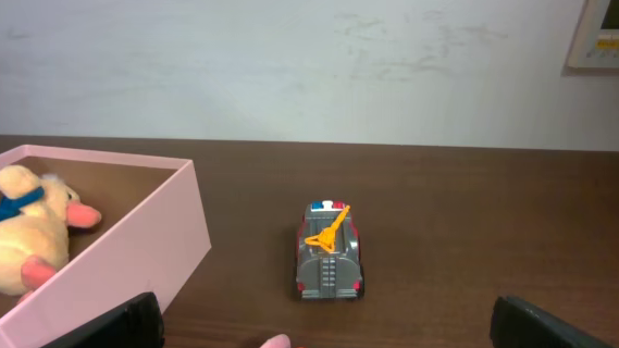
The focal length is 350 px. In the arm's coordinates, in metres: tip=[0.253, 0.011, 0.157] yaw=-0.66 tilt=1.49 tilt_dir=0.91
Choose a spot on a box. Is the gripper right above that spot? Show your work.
Box: pixel (139, 255)
Where the gripper would land: below the image
Error right in the image ≈ -0.141 m
Error up in the image ≈ 0.132 m
Image right, in the arm's axes = (cos(yaw), sin(yaw)) = (cos(-0.66), sin(-0.66)) = (0.790, -0.613)
Image up, in the arm's axes = (-sin(yaw), cos(yaw)) = (0.613, 0.790)
Move = error right × image right + error up × image up = -0.141 × (0.790, -0.613) + 0.132 × (0.613, 0.790) = (-0.030, 0.191) m
New position = tip + move = (0.253, 0.011) + (-0.030, 0.191) = (0.223, 0.202) m
Length of the move = √((-0.030)² + 0.191²) = 0.193 m
Lined up (within 0.02 m)? 0.193 ≥ 0.02, so no
